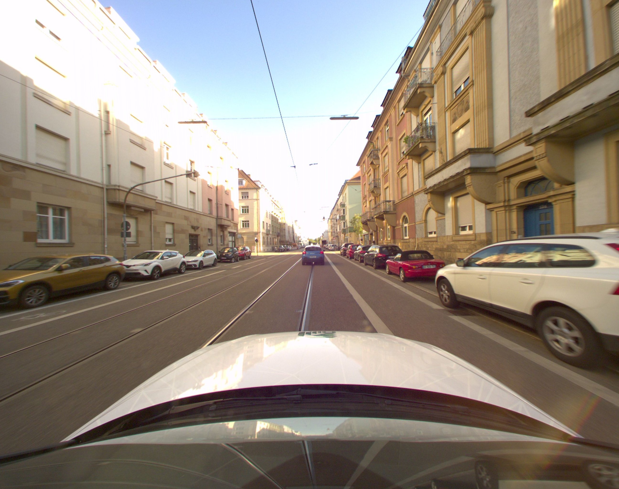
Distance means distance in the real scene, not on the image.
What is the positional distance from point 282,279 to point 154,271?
291 inches

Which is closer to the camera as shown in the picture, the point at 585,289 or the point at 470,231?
the point at 585,289

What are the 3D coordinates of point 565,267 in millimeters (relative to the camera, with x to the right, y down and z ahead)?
(3346, 318, 3076)

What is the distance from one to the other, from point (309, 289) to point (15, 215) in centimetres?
1276

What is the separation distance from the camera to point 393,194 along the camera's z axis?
21.5 metres

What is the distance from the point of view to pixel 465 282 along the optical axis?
501cm

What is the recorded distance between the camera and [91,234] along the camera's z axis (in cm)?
1297

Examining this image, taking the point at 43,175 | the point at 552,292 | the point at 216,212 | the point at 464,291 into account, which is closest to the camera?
the point at 552,292

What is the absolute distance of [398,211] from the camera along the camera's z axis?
2080cm

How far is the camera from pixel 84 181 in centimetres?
1256

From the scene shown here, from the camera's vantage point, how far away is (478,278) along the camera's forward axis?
15.0 ft

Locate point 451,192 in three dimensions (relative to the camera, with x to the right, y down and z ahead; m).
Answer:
(7.25, -2.62, 12.21)

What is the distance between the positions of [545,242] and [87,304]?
10.9 meters

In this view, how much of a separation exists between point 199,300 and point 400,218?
58.7 ft

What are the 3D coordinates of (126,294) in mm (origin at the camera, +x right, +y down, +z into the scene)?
(-6717, 1822, 8303)

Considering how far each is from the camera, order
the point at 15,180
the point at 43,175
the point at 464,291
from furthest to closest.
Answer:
the point at 43,175 > the point at 15,180 > the point at 464,291

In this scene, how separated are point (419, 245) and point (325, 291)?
39.0ft

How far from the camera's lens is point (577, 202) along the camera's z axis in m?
6.31

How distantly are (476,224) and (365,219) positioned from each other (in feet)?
67.6

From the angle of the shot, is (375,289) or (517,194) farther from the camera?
(517,194)

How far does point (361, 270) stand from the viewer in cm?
1337

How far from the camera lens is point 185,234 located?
22.2 metres
